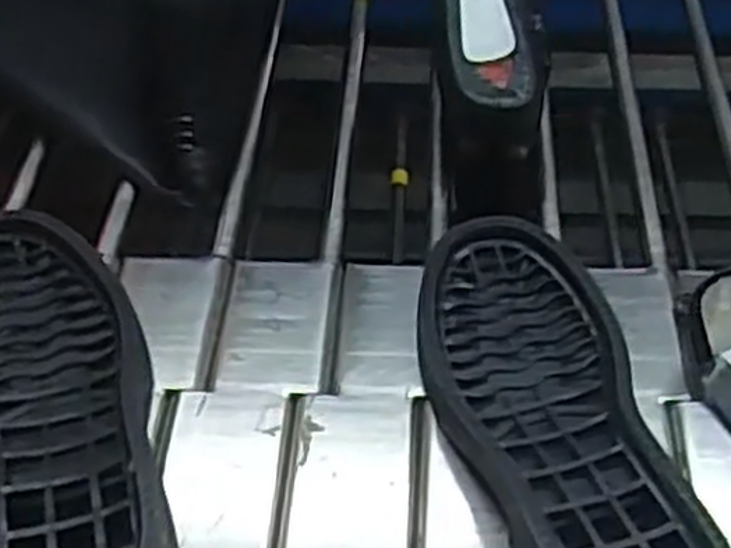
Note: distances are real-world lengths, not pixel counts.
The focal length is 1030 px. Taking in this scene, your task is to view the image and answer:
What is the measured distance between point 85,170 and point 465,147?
0.24 m

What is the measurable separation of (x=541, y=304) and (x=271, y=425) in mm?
161

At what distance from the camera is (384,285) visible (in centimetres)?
58.5

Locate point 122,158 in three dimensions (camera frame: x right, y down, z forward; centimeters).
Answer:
(-14.6, -6.9, 63.9)

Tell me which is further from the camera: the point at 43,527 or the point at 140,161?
the point at 140,161

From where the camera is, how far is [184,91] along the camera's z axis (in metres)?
0.63

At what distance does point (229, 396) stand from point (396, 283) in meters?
0.12

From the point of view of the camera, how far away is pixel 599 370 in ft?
1.71

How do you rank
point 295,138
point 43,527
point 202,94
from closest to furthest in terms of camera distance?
point 43,527, point 202,94, point 295,138

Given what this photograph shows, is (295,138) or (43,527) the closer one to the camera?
(43,527)

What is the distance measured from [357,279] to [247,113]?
0.539 feet

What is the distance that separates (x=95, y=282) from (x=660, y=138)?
62.5 cm

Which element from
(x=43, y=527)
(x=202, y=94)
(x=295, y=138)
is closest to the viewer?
(x=43, y=527)

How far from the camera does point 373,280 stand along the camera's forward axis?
587mm

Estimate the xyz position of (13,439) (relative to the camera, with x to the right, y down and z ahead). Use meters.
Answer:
(-0.162, 0.077, 0.488)

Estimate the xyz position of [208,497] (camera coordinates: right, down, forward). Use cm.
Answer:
(-7.3, 10.5, 48.6)

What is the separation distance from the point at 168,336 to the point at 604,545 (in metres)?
0.26

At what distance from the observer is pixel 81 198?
2.110ft

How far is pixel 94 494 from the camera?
45.7 cm

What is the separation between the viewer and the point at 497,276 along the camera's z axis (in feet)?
1.88

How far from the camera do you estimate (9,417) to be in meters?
0.50

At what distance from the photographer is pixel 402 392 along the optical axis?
1.735ft
